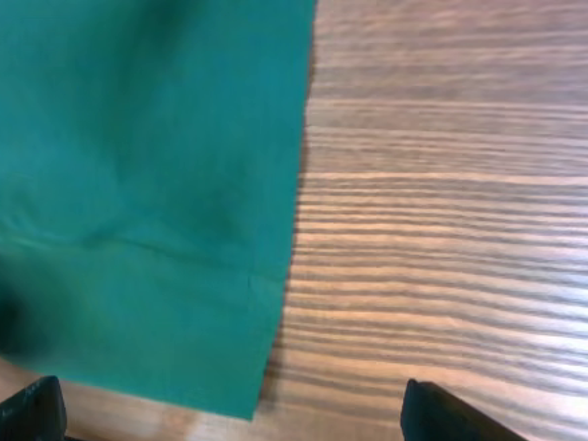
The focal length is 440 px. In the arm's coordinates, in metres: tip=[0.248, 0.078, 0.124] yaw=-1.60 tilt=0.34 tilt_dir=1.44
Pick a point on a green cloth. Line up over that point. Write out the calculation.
Green cloth: at (62, 136)
Spot straight below the gripper: (336, 210)
Error right in the image: about -0.164 m
Error up in the image: about 0.026 m
Image right, in the arm's axes = (cos(yaw), sin(yaw)) = (cos(-1.60), sin(-1.60)) = (-0.029, -1.000)
Image up, in the arm's axes = (-sin(yaw), cos(yaw)) = (1.000, -0.029)
Move = error right * image right + error up * image up = -0.164 * (-0.029, -1.000) + 0.026 * (1.000, -0.029) = (0.031, 0.163) m
New position = tip + move = (0.248, 0.078) + (0.031, 0.163) = (0.279, 0.241) m
Distance to move = sqrt(0.031^2 + 0.163^2) = 0.166 m
Already lined up (within 0.02 m)? 0.166 >= 0.02, so no
